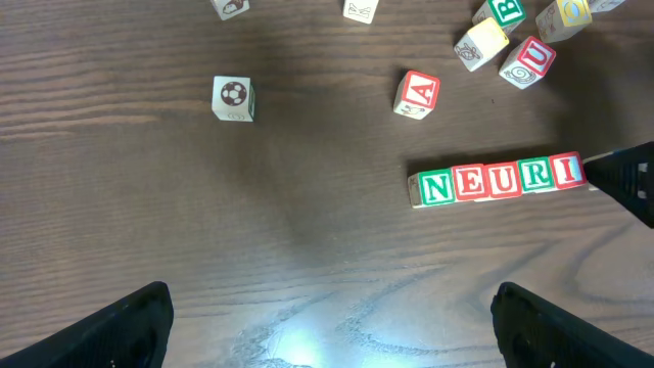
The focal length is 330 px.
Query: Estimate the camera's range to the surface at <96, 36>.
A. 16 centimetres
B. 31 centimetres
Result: B
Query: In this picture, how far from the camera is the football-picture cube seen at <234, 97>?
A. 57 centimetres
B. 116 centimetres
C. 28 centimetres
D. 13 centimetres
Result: C
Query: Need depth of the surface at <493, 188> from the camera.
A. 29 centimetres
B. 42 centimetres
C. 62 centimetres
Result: A
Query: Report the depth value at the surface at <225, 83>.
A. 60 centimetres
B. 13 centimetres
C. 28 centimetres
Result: C
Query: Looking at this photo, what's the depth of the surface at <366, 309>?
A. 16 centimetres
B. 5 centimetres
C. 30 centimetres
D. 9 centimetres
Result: C
